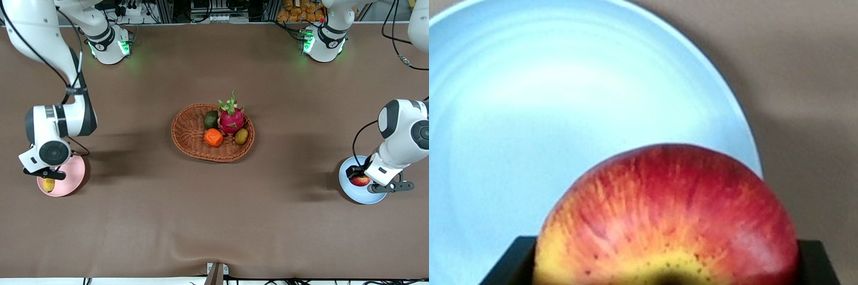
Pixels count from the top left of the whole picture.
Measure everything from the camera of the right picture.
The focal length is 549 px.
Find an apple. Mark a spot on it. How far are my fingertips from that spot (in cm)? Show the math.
Where the fingertips would meet: pixel (668, 281), depth ≈ 16.4 cm
Apple: pixel (663, 275), depth ≈ 12.3 cm
Forward = object depth - fingertip depth = 12.3 - 16.4 = -4.1 cm
Right of the fingertips ≈ 0.2 cm
Down from the fingertips ≈ -1.7 cm
Total distance = √(forward² + right² + down²) = √((-4.1)² + 0.2² + (-1.7)²) = 4.4 cm
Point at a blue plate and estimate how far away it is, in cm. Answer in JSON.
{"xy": [501, 127], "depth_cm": 26.5}
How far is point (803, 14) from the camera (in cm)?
26.2
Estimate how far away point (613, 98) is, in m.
0.26
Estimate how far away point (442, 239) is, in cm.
26.8
